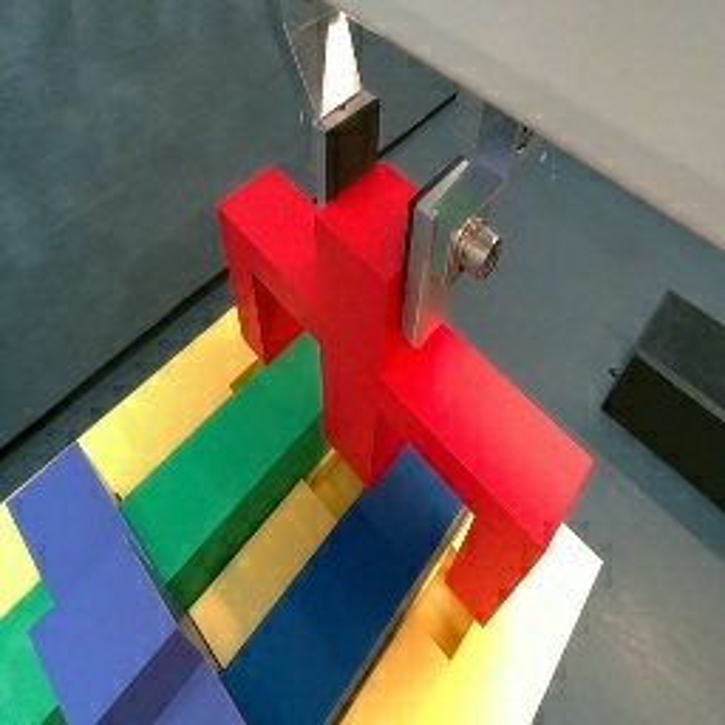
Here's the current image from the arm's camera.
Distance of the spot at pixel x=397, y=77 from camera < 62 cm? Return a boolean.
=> True
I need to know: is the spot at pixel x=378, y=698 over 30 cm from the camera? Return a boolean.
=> False
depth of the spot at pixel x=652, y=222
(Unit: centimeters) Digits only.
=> 43.3
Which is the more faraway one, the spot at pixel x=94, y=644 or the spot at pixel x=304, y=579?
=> spot at pixel x=304, y=579
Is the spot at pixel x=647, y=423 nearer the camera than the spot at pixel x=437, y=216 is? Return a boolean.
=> False
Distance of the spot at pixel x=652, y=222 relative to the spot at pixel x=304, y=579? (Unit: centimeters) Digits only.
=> 43.8
